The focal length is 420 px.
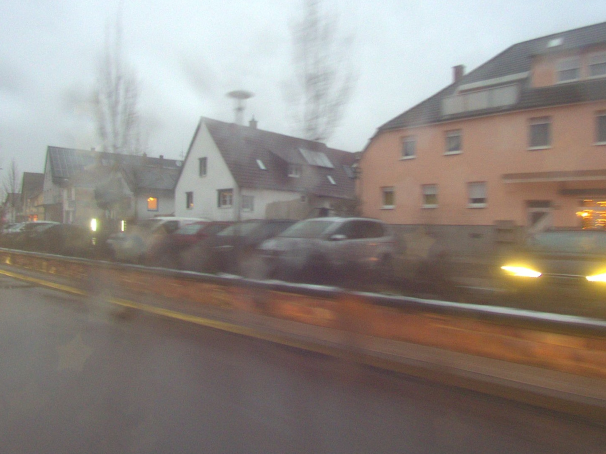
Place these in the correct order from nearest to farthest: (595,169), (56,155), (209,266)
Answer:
(209,266) → (595,169) → (56,155)

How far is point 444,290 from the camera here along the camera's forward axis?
5.42 m

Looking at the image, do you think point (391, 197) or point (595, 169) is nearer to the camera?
point (595, 169)

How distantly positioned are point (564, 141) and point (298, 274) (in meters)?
16.7

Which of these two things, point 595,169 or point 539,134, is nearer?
point 595,169

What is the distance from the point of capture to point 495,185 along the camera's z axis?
20.2m

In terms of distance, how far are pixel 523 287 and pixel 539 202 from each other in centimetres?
1562

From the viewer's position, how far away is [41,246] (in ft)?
50.1

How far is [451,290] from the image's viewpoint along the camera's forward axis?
5.61m

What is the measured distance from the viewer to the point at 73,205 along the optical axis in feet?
170

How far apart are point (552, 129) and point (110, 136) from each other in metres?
17.9

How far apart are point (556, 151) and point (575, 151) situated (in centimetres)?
65

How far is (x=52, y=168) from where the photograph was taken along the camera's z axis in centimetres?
5910

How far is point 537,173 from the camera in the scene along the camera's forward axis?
752 inches

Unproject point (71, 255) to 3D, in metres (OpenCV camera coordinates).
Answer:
(-8.29, 0.99, 14.64)

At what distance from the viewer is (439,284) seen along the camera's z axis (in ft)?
18.6

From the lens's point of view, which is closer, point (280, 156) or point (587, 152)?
point (587, 152)

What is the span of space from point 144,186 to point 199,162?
484 inches

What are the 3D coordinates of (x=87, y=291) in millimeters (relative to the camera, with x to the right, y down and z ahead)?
(-5163, 1507, 9832)

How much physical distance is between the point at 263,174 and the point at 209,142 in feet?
15.1

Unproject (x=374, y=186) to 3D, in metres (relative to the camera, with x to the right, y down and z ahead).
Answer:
(4.04, -2.26, 24.11)

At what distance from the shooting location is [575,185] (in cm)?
1840

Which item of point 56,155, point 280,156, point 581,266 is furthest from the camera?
point 56,155
